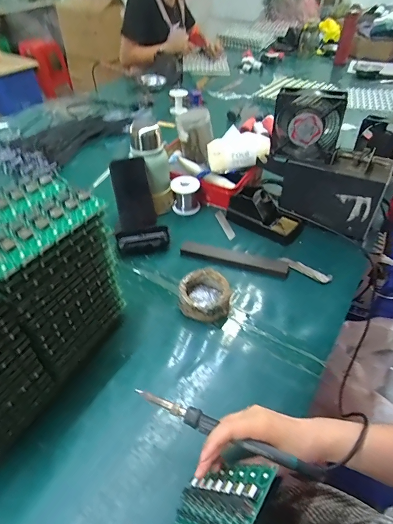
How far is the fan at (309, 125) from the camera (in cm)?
63.3
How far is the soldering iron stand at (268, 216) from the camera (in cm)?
71.6
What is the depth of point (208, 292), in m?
0.544
